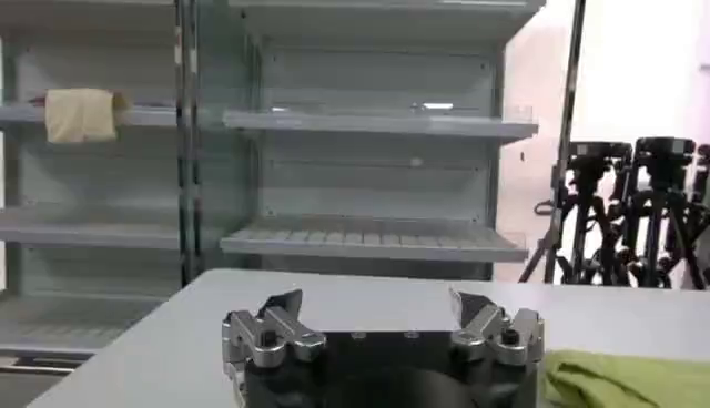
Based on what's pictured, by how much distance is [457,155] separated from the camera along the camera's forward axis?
1.384m

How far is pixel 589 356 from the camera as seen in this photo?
351 mm

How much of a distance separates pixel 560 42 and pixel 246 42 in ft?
4.071

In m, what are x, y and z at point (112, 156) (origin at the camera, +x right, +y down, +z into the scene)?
(-0.952, -0.202, 1.421)

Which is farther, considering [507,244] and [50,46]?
[50,46]

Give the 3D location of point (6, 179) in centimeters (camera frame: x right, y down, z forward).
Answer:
(-134.5, -11.3, 139.9)

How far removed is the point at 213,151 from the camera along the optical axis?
3.416 feet

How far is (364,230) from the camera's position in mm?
1249

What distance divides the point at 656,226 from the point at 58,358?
192.9 cm

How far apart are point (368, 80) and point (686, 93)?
4.554 ft

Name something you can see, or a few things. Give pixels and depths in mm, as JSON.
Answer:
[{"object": "shirt", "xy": [621, 377], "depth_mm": 330}]

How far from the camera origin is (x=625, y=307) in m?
0.533

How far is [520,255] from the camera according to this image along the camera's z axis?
1.063m

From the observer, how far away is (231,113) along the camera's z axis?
1.046 m

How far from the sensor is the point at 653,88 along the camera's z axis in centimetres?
156.3

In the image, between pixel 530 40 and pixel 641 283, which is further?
pixel 530 40

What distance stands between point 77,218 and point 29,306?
18.20 inches

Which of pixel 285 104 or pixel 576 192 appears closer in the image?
pixel 576 192
